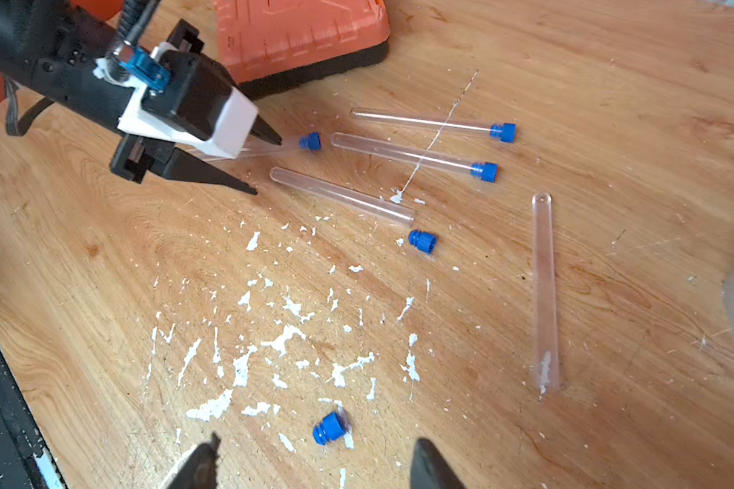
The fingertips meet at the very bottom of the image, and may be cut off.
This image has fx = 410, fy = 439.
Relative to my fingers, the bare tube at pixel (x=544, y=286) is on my right.
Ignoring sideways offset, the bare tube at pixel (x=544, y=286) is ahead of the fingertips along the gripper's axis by 7.9 inches.
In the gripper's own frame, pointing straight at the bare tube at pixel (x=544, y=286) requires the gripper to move down.
